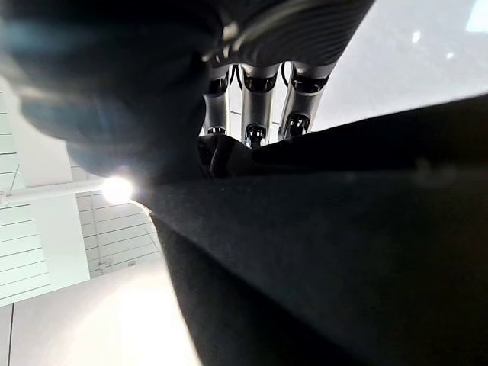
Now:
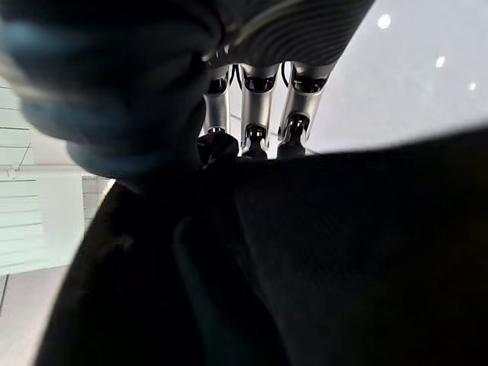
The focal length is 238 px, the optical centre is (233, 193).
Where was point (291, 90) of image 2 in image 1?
on the gripper
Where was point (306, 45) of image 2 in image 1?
on the gripper
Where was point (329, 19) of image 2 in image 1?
on the gripper
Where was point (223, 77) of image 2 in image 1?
on the gripper
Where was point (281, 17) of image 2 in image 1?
on the gripper
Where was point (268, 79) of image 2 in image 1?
on the gripper
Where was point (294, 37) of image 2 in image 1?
on the gripper
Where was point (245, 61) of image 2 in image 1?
on the gripper
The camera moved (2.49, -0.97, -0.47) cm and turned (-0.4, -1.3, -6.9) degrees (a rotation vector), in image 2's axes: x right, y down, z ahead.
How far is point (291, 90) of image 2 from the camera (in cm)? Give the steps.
Match in image 1: it moves with the camera, so can't triangulate
Depth by eye ≈ 12.8 cm
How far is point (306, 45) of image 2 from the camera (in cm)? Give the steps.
Match in image 1: it moves with the camera, so can't triangulate
Depth by eye ≈ 8.0 cm
